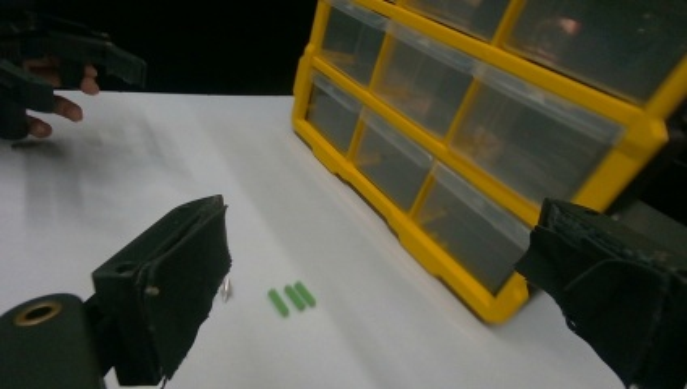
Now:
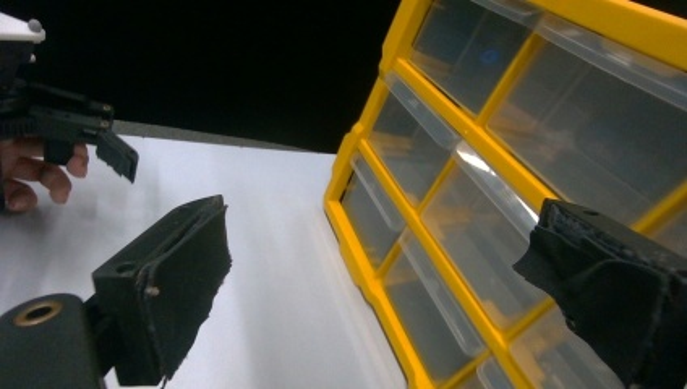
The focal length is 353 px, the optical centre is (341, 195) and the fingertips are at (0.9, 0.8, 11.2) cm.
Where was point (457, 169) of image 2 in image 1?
[392, 40]
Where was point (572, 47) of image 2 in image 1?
out of view
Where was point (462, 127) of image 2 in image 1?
[388, 10]
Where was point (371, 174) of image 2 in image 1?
[328, 79]
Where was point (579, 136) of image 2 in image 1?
out of view
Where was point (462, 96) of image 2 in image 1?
out of view
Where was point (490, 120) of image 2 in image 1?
[407, 0]
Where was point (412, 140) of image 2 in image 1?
[355, 54]
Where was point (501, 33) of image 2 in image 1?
out of view
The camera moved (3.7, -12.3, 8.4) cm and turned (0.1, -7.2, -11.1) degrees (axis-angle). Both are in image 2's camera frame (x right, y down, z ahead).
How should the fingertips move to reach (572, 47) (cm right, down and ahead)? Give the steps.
Match in image 1: out of view, so can't triangulate
Depth by eye ≈ 20.1 cm
Right of the camera ≈ 13.3 cm
Down from the camera ≈ -8.5 cm
Offset = (right, down, depth) - fingertips = (13.3, -8.5, 20.1) - (0.9, 0.8, 11.2) = (12.4, -9.3, 8.9) cm
Would the fingertips close on that exact spot? no
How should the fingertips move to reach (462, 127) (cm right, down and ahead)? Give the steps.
Match in image 1: (388, 10)
Lens distortion: small
Corrected for the turn = (388, 10) rotated by (-0.1, 7.2, 11.1) degrees = (470, 22)
Disparity in y = 22 - 127 = -105 px
Pixels from centre = 22 - 195 = -173 px
Depth = (focal length * move down - pixels from centre * move ahead) / disparity = (353 * (-12.3) - (-173) * 8.4) / (-105) = (-4341.9 - (-1453.2)) / (-105) = -2888.7 / (-105) = 27.5 cm
Right of the camera = (x - centre x) * depth / focal length = (462 - 341) * 27.5 / 353 = 9.4 cm
Down from the camera = (y - centre y) * depth / focal length = (127 - 195) * 27.5 / 353 = -5.3 cm
Offset = (right, down, depth) - fingertips = (9.4, -5.3, 27.5) - (0.9, 0.8, 11.2) = (8.5, -6.1, 16.3) cm
Would the fingertips close on that exact spot? no
